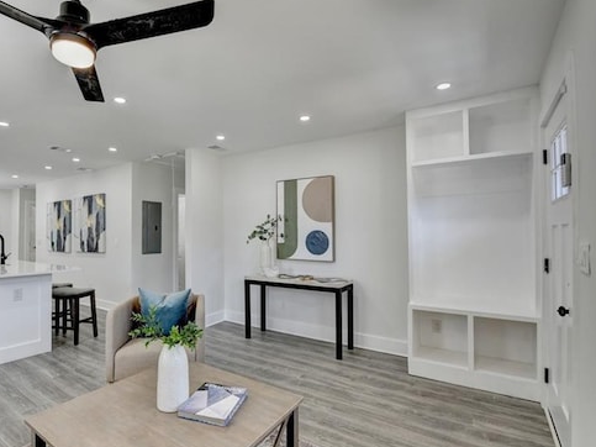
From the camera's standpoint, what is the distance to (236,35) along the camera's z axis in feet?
6.54

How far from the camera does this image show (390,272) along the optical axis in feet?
12.5

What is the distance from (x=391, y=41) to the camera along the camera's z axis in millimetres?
2170

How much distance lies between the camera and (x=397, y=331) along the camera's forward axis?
3.76 m

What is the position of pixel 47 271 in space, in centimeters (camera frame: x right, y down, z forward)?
(-282, 53, 346)

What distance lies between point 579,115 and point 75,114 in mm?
3800

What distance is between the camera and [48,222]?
255 inches

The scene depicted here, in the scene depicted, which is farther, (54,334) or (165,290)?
(165,290)

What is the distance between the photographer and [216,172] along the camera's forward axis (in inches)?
192

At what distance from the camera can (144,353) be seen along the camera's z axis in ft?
7.92

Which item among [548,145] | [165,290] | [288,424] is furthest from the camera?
[165,290]

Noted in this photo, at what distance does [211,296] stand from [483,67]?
155 inches

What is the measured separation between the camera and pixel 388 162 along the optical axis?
3863 mm

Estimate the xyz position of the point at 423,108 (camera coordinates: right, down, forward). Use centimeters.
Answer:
(115, -107, 330)

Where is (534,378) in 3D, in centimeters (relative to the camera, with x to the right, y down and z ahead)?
(188, 125, 285)

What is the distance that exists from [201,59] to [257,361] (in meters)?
2.81

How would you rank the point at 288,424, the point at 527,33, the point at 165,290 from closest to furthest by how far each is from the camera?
1. the point at 288,424
2. the point at 527,33
3. the point at 165,290

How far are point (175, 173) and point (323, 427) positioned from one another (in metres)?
4.99

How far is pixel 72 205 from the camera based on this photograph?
6.07 meters

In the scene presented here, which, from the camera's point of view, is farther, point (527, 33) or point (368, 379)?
point (368, 379)

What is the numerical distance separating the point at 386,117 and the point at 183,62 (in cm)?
210

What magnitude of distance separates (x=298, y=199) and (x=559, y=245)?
2.66 meters

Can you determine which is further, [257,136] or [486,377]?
[257,136]
